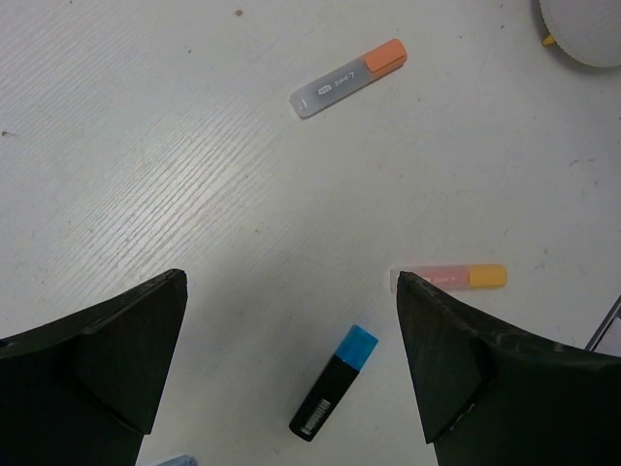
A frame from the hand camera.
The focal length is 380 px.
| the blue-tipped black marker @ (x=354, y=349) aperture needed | 0.025 metres |
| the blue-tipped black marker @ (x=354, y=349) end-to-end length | 0.103 metres |
